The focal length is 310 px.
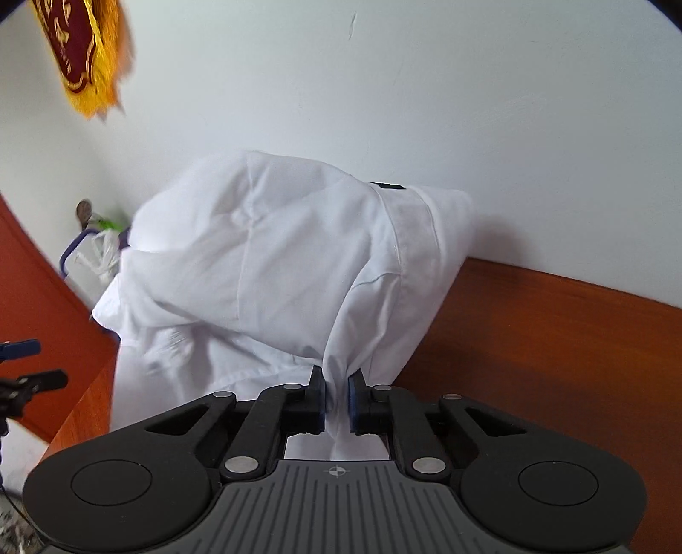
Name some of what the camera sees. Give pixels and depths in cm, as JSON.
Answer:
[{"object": "wooden table", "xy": [554, 341], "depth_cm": 19.5}]

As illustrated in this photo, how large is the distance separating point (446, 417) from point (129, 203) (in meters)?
1.544

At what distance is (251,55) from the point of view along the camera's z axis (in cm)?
26.5

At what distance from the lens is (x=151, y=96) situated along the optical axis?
446 mm

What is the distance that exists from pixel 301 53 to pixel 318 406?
0.302m

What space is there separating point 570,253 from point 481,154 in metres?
0.118

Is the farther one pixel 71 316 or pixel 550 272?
pixel 71 316

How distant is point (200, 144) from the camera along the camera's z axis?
464 millimetres

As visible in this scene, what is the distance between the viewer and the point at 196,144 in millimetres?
475

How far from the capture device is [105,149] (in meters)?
0.880

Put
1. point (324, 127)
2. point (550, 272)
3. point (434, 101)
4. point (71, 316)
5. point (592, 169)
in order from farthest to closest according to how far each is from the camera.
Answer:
point (71, 316)
point (324, 127)
point (550, 272)
point (434, 101)
point (592, 169)

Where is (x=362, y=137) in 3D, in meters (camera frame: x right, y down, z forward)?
(0.021, -0.156, 0.285)

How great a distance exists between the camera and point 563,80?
13.8cm

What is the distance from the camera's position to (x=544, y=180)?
0.207 m

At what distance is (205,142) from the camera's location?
1.473ft

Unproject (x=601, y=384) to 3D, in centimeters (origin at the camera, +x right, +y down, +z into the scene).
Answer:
(17.4, 5.8, 15.7)

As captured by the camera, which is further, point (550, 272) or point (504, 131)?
point (550, 272)

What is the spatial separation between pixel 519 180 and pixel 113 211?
1.904 metres
